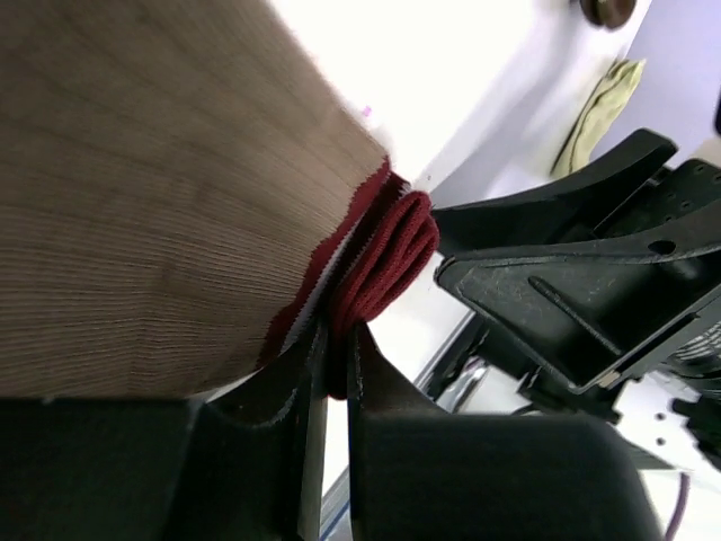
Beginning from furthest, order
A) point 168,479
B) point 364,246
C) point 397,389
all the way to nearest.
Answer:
point 364,246
point 397,389
point 168,479

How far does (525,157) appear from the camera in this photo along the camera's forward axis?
313 millimetres

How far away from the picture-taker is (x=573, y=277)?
0.165 m

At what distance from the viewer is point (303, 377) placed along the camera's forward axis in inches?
3.60

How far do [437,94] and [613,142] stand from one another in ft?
1.724

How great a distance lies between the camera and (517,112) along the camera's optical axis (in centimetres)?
24.3

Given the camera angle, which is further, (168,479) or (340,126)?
(340,126)

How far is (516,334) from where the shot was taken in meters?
0.177

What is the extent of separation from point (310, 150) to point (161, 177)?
1.61 inches

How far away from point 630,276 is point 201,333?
0.153 metres

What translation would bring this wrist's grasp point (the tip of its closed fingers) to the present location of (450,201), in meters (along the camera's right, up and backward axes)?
(0.052, 0.054, -0.073)

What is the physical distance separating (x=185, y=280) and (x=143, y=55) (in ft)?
0.151

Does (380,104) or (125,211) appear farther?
(380,104)

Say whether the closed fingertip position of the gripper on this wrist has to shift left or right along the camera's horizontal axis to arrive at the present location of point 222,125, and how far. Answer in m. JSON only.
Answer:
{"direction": "left", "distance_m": 0.021}

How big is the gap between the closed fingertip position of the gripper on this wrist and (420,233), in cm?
4.1

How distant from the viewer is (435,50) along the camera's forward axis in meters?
0.139

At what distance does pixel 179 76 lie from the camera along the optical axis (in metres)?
0.073

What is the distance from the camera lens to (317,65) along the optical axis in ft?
0.324

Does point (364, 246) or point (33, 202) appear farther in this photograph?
point (364, 246)

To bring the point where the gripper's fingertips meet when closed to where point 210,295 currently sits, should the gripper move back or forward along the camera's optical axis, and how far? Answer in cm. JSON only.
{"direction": "back", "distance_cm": 4.3}

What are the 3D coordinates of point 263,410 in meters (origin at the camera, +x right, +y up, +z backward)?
(-0.016, -0.023, -0.072)

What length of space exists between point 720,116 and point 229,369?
0.602 m

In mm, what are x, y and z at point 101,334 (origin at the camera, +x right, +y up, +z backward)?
(-50, -12, -85)

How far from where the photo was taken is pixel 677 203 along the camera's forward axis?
187 millimetres

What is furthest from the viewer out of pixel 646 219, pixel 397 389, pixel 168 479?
pixel 646 219

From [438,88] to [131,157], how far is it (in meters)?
0.113

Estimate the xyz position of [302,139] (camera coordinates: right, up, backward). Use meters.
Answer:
(-0.014, 0.032, -0.106)
